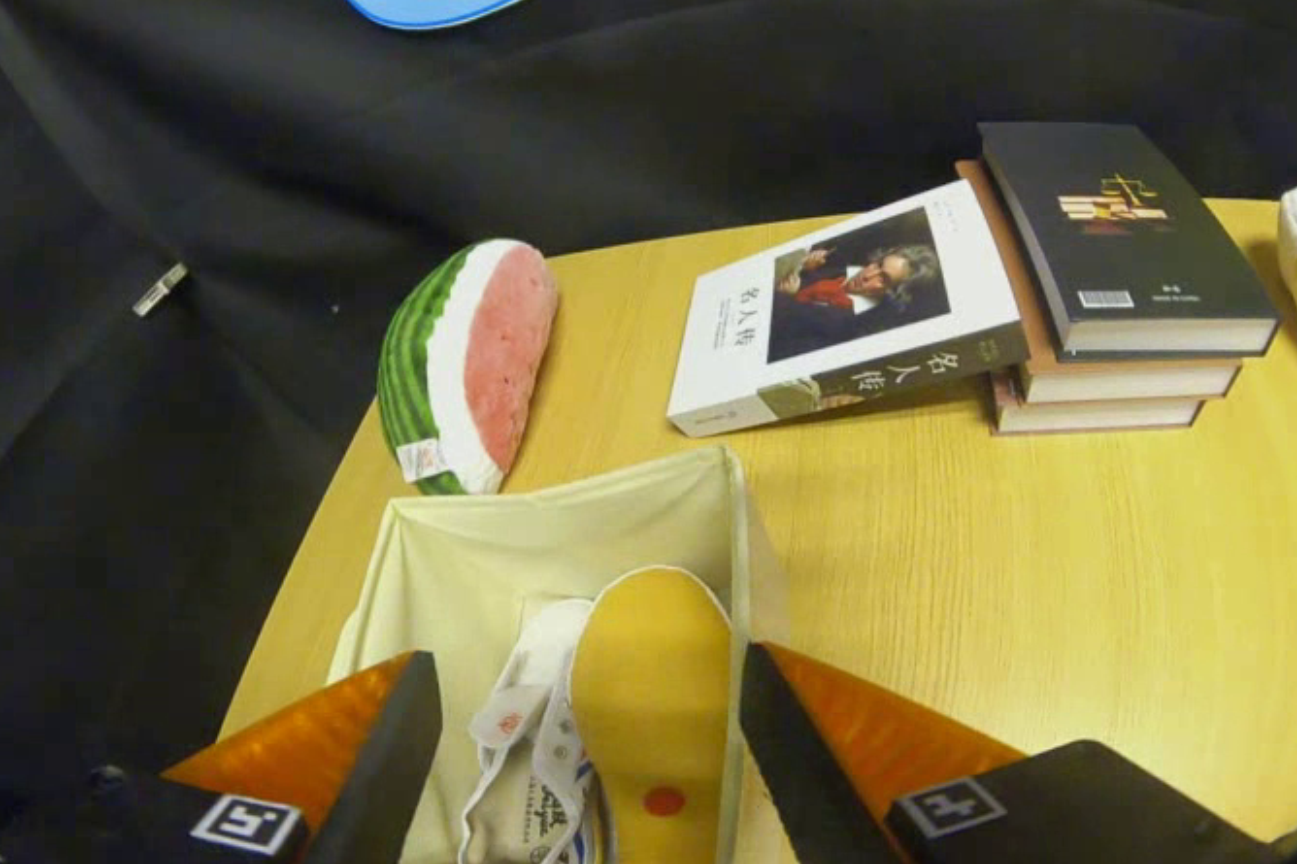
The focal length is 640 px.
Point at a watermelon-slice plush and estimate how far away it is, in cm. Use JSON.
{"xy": [465, 340], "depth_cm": 53.0}
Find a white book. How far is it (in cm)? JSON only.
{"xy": [870, 311], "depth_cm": 40.0}
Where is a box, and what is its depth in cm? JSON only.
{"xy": [482, 558], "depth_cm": 35.0}
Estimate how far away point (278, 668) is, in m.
0.550
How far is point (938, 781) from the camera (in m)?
0.077
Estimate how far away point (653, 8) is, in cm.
52.0
